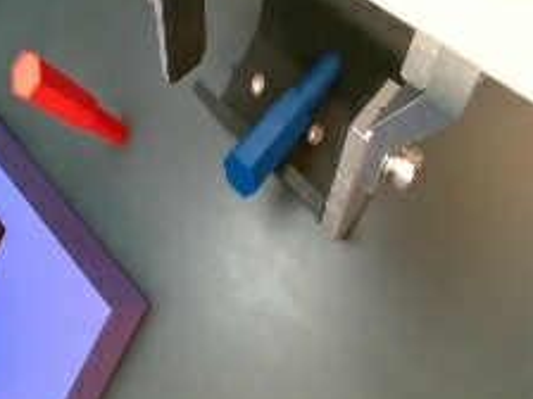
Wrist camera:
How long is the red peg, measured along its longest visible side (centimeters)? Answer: 9.8
